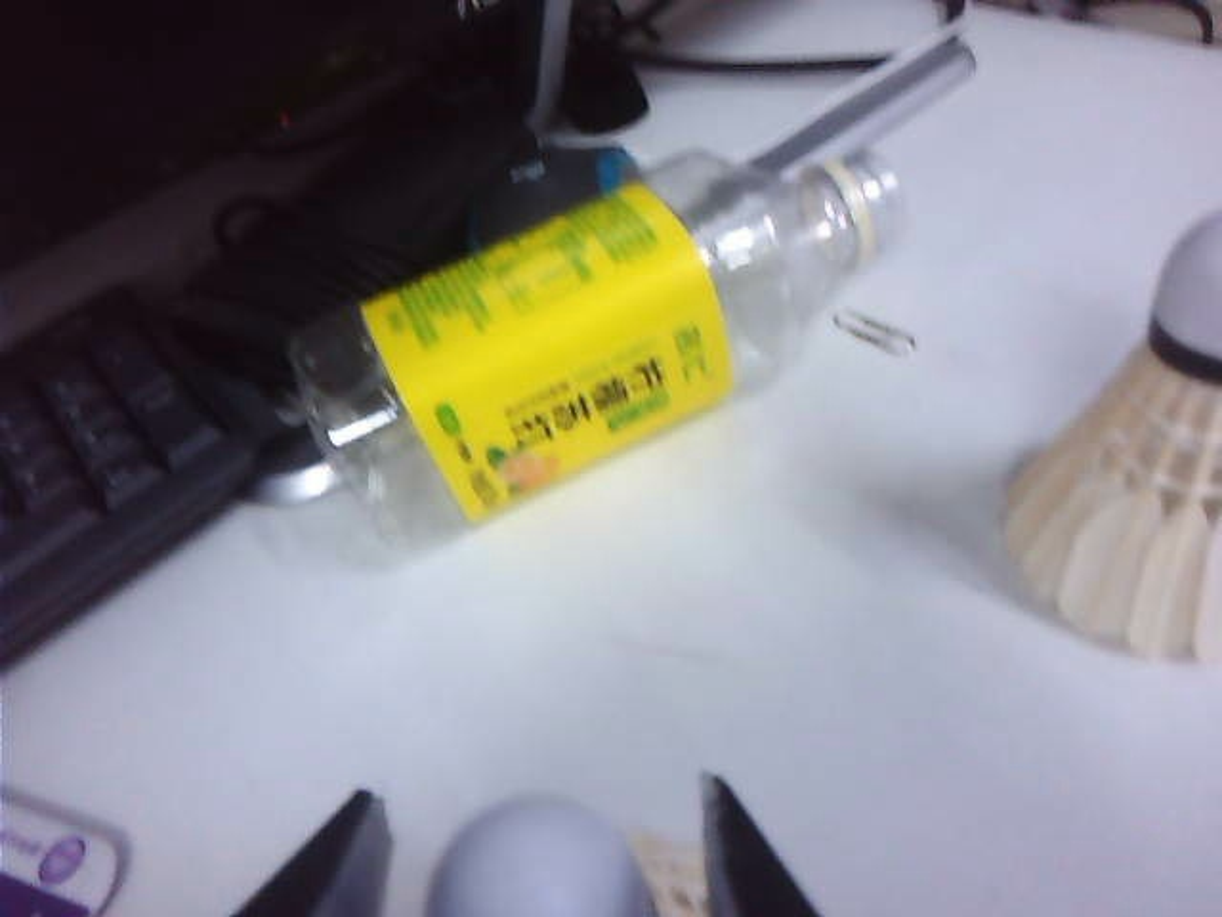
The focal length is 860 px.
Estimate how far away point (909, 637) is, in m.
0.196
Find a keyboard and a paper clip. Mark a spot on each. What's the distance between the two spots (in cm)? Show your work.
Keyboard: pixel (96, 480), depth ≈ 25.0 cm
Paper clip: pixel (877, 335), depth ≈ 26.3 cm
Offset across the image ≈ 23.2 cm
Depth offset = 26.3 - 25.0 = 1.3 cm
Total distance = √(offset across the image² + depth offset²) = √(23.2² + 1.3²) = 23.2 cm
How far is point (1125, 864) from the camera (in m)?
0.158
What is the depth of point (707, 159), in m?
0.240
